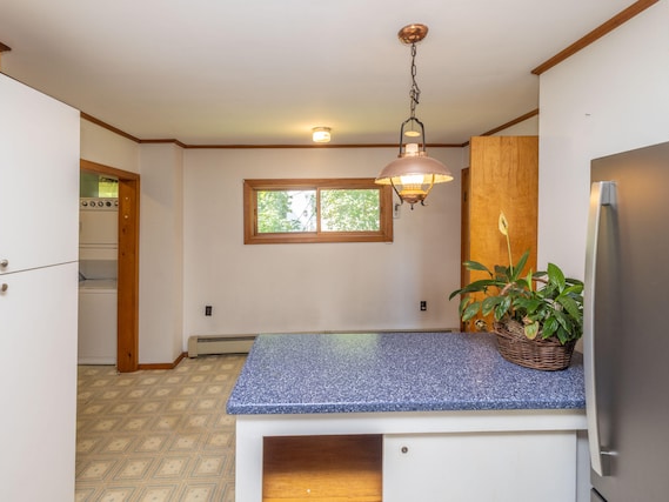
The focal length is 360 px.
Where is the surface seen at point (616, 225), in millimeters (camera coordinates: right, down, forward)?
(701, -65, 910)

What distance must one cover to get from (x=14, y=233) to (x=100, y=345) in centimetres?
279

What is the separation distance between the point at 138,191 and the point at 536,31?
3560 mm

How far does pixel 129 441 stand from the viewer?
252cm

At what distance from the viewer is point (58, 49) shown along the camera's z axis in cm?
182

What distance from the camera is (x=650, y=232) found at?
0.82 meters

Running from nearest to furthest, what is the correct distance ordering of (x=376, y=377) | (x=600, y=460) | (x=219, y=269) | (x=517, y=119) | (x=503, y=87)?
1. (x=600, y=460)
2. (x=376, y=377)
3. (x=503, y=87)
4. (x=517, y=119)
5. (x=219, y=269)

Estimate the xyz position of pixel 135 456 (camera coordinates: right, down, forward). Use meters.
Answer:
(-1.31, 1.35, 2.36)

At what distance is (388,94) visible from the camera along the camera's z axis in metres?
2.50

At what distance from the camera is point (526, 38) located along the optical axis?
1.76 meters

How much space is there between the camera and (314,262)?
415 cm

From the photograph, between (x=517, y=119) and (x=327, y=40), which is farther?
(x=517, y=119)

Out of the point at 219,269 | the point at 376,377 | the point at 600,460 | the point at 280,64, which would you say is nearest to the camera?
the point at 600,460

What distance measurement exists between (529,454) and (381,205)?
3.24 metres

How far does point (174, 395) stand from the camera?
10.4 ft

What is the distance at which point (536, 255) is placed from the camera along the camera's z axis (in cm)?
224

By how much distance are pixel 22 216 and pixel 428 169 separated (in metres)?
1.70

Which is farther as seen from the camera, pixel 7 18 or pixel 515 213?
pixel 515 213

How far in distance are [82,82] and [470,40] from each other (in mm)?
2283

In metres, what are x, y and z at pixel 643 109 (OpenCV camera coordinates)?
(1.23, -0.56, 1.46)

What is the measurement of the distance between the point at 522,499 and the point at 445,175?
3.91ft

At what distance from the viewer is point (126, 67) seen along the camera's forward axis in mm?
2021
